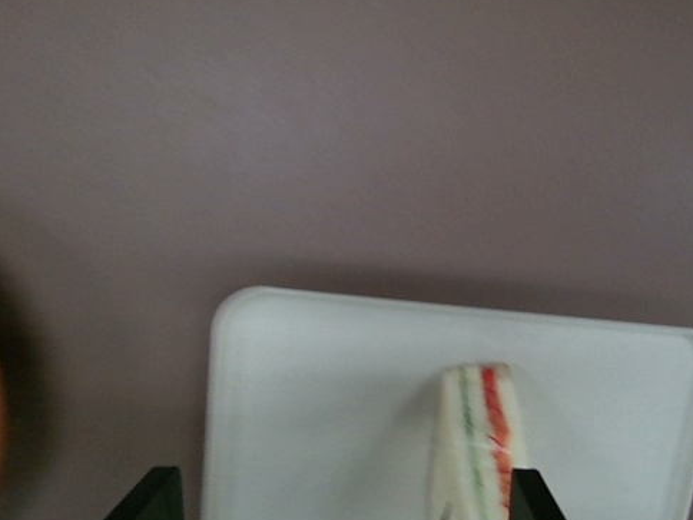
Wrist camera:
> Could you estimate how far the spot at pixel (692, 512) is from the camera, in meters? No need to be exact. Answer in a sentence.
From the viewpoint of this photo, the spot at pixel (692, 512) is 0.42 m away.
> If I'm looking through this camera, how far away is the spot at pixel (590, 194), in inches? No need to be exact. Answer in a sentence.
In this image, the depth of the spot at pixel (590, 194) is roughly 15 in.
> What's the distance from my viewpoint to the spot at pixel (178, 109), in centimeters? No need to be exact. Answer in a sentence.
The camera is separated from the spot at pixel (178, 109) by 38 cm.
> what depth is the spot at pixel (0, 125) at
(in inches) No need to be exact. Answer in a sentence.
The distance between the lens and the spot at pixel (0, 125) is 15 in.
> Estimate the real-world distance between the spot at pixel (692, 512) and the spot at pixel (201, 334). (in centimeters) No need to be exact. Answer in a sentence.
The vector from the spot at pixel (692, 512) to the spot at pixel (201, 334) has a length of 41 cm.
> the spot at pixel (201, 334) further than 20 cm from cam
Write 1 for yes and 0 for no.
1
